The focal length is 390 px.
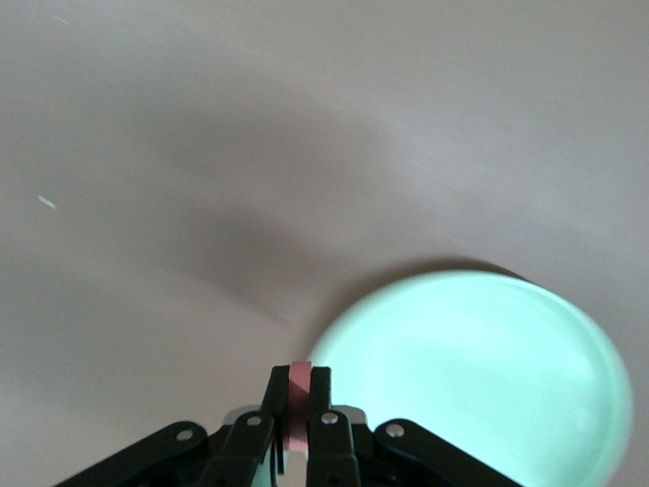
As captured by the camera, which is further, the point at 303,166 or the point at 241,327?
the point at 241,327

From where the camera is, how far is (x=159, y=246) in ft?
0.84

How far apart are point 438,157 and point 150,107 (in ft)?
0.58

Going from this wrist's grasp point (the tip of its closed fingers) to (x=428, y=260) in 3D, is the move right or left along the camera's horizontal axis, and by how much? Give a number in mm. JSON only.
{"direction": "right", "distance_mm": 75}

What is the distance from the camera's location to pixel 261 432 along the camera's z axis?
0.363 ft

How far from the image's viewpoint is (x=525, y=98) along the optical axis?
0.728 feet

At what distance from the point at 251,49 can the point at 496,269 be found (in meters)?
0.20

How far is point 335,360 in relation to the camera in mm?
250

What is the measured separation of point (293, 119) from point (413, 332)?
153 millimetres

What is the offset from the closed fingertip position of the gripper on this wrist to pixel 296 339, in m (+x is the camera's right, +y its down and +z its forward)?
(-0.010, 0.004, 0.102)

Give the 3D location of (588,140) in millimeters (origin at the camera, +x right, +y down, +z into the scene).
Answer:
(152, -61, 225)

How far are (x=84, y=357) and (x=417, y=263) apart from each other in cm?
24.5

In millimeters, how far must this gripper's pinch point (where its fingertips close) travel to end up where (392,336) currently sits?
106

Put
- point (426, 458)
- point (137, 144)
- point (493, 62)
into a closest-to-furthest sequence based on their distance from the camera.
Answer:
1. point (426, 458)
2. point (493, 62)
3. point (137, 144)

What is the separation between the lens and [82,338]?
27.8 cm

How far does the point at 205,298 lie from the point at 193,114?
0.12 meters

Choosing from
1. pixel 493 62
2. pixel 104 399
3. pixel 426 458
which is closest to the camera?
pixel 426 458

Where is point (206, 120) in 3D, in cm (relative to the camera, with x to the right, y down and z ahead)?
(-7.3, -7.5, 23.6)

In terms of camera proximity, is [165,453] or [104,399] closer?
[165,453]

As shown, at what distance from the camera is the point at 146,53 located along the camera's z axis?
0.751 ft

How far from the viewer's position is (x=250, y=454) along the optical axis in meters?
0.10

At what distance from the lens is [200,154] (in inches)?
9.49

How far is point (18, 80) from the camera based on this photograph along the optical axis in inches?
9.35

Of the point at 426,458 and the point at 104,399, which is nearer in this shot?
the point at 426,458

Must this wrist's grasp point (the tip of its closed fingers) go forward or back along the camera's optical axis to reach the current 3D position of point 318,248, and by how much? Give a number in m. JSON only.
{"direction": "forward", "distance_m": 0.087}

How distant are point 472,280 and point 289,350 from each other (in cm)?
12.8

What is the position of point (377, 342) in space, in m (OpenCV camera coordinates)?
(0.033, 0.063, 0.256)
